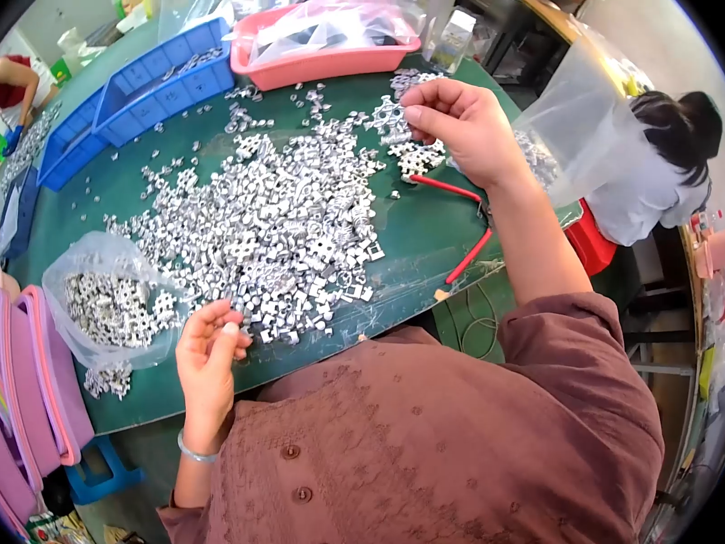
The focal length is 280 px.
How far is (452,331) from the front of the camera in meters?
1.04

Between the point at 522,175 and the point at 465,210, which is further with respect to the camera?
the point at 465,210

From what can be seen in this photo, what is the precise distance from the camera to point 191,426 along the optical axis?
209mm

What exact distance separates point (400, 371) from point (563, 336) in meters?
0.15

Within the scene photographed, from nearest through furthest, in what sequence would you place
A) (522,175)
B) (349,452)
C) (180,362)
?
(349,452)
(522,175)
(180,362)

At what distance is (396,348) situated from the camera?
0.23m

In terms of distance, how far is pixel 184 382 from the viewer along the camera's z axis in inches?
8.29

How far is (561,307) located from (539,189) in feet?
0.41

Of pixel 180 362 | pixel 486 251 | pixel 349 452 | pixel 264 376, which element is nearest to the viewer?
pixel 349 452

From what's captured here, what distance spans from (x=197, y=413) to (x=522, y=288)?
359 mm

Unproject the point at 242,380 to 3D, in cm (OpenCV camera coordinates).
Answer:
(-14.7, 13.4, 30.1)

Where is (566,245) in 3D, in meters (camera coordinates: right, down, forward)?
(0.210, -0.027, 0.228)

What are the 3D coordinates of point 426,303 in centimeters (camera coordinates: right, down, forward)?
(7.9, 3.9, 33.7)

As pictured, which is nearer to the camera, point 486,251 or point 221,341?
point 221,341

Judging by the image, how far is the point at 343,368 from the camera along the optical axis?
0.751 ft

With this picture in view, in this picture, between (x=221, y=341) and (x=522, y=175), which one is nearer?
(x=522, y=175)

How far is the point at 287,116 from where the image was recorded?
0.37 metres

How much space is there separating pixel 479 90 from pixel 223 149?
354 millimetres

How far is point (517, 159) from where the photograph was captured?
0.18m

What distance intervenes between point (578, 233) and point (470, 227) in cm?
69.9

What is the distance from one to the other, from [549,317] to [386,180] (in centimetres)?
26.2

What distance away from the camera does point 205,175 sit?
34.6 cm

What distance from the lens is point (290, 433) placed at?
18.0 centimetres
